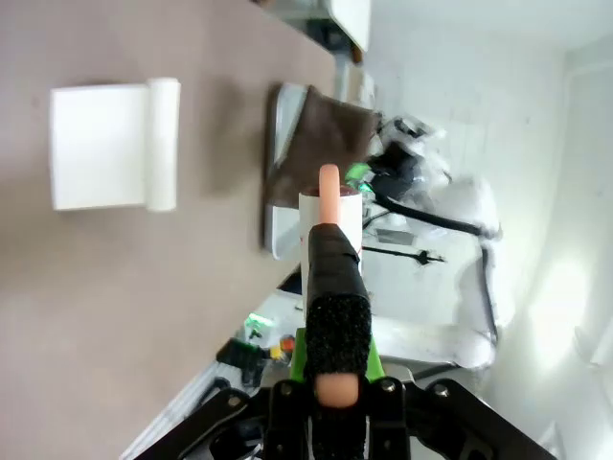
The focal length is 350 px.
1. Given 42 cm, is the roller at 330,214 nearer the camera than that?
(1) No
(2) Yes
2
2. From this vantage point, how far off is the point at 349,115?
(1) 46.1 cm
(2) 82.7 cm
1
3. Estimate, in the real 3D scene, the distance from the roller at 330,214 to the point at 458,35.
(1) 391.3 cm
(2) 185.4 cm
1
